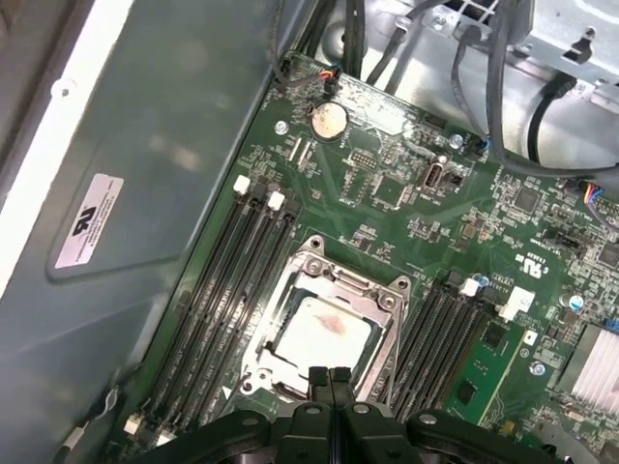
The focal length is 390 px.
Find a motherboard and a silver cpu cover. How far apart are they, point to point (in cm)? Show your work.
Motherboard: at (370, 246), depth ≈ 22.2 cm
Silver cpu cover: at (330, 316), depth ≈ 21.6 cm
Gap across the image ≈ 4.6 cm
Depth gap = 22.2 - 21.6 = 0.6 cm
Total distance = √(gap across the image² + depth gap²) = √(4.6² + 0.6²) = 4.6 cm
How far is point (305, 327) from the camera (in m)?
0.22
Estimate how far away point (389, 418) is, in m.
0.11
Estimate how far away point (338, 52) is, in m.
0.23
